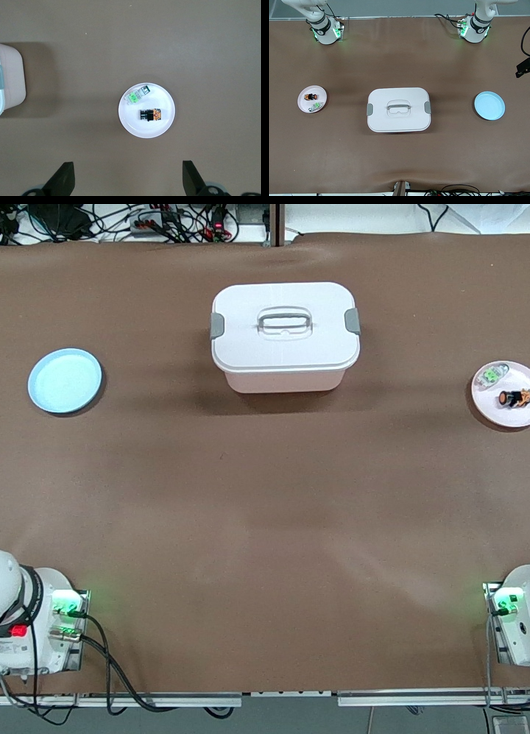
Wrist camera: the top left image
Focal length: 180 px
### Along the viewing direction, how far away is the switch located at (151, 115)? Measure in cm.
The switch located at (151, 115) sits 59.1 centimeters from the camera.

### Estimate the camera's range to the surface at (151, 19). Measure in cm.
The surface at (151, 19) has a depth from the camera of 57.7 centimeters.

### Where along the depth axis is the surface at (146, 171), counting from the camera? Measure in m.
From the lens, the surface at (146, 171) is about 0.651 meters away.

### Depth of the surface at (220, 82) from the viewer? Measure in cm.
The surface at (220, 82) sits 58.0 centimeters from the camera.

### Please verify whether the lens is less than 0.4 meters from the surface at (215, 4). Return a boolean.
false

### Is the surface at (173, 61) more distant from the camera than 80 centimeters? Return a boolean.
false

